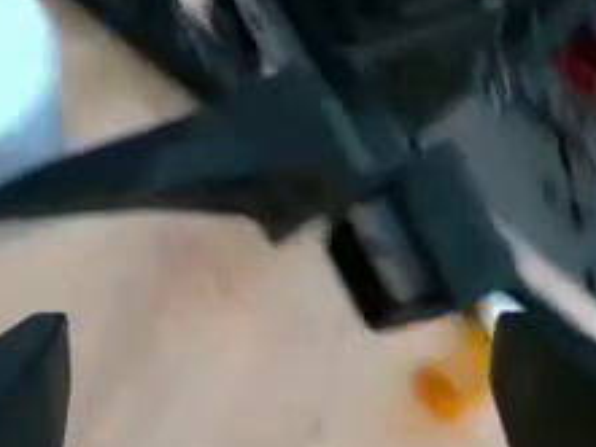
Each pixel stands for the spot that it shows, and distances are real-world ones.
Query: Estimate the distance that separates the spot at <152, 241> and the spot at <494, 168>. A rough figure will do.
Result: 311cm
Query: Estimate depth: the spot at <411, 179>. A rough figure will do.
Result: 19cm
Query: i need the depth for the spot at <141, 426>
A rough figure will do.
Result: 36cm
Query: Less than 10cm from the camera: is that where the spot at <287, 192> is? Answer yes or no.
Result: No
